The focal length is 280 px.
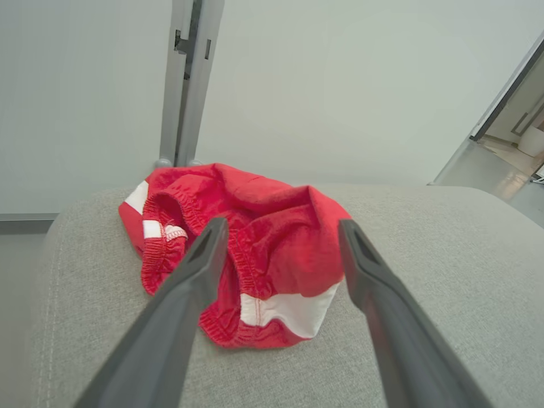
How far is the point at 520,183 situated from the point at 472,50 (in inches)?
121.37

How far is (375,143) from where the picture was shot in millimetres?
867

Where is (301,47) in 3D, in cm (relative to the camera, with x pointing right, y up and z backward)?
(6.3, 33.3, -58.8)

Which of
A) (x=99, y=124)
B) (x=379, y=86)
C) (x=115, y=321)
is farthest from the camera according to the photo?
(x=379, y=86)

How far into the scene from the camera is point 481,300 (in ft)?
1.201

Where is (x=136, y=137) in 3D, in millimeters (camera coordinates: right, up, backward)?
(-285, 140, -582)

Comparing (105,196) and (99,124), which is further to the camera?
(99,124)

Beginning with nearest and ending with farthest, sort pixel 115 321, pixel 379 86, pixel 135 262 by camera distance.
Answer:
pixel 115 321 < pixel 135 262 < pixel 379 86

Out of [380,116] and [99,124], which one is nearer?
[99,124]

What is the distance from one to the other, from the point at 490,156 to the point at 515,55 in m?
3.377

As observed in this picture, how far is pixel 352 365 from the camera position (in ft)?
0.788

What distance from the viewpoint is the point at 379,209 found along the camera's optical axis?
0.483m

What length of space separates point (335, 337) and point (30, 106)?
0.605 m

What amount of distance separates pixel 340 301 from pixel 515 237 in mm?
534

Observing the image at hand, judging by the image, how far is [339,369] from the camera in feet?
0.769

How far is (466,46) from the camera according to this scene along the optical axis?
0.743 m

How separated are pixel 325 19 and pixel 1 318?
84.4cm

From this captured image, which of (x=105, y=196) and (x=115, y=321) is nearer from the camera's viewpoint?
(x=115, y=321)

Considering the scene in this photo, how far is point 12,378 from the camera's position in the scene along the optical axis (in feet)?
1.392

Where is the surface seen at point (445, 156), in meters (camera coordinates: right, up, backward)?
(0.663, 0.180, -1.052)

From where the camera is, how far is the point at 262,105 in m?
0.641

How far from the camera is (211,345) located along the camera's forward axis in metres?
0.221
